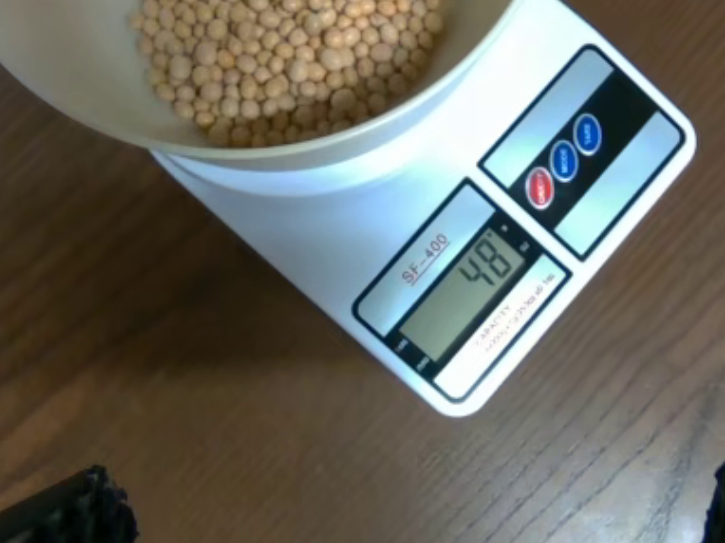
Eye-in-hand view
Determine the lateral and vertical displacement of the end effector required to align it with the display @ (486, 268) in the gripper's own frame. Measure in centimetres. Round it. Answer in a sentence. To line the gripper up with the display @ (486, 268) in its own frame, it should move 2 cm right and 2 cm down.
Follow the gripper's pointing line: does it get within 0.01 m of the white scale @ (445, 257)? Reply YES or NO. NO.
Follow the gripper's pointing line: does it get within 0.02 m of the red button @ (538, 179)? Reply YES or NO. NO.
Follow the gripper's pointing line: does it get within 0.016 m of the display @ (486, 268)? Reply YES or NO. NO.
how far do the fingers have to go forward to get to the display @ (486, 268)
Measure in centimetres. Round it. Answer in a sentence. In the pointing direction, the distance still to close between the jaws and the display @ (486, 268) is 15 cm.
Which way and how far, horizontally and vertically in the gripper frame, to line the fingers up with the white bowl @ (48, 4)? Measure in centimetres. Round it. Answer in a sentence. To center the white bowl @ (48, 4) on the tool axis, the gripper moves 12 cm left and 7 cm up.
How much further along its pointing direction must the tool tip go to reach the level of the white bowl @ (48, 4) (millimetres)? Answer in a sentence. Counting only the direction the gripper points, the white bowl @ (48, 4) is ahead of the jaw tips by 142 mm.
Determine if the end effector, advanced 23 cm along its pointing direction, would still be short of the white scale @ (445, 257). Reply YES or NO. NO.
